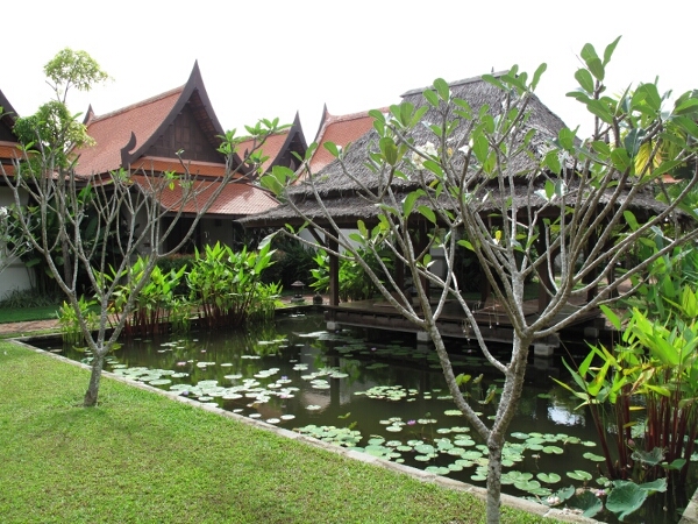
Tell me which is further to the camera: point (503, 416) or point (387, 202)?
point (387, 202)

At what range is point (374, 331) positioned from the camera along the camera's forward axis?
32.0 ft

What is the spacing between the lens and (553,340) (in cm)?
737

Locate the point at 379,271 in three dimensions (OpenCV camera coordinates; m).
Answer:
(0.62, 0.20, 11.96)

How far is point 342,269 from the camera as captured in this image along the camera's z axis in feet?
38.1

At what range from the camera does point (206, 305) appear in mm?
10031

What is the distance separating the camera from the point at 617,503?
272cm

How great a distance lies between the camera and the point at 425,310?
239 centimetres

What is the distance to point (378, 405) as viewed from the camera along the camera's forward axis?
550cm

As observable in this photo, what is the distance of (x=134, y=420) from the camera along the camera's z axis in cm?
425

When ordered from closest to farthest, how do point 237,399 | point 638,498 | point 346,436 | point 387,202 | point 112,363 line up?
point 638,498 → point 346,436 → point 237,399 → point 112,363 → point 387,202

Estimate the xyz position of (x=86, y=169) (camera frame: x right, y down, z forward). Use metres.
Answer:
(-6.50, -2.29, 14.75)

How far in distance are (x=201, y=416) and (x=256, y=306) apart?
635 cm

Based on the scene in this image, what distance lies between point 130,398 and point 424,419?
7.96ft

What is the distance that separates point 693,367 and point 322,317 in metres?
8.66

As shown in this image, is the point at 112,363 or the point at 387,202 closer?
the point at 112,363

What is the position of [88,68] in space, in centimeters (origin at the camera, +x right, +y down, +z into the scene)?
(-413, -308, 946)

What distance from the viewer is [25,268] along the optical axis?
1241 centimetres

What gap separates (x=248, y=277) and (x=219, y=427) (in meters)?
6.29

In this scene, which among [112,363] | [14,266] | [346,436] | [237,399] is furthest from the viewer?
[14,266]

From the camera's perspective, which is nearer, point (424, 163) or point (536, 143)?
point (424, 163)

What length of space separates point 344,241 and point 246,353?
5715 millimetres

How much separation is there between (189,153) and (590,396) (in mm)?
12640
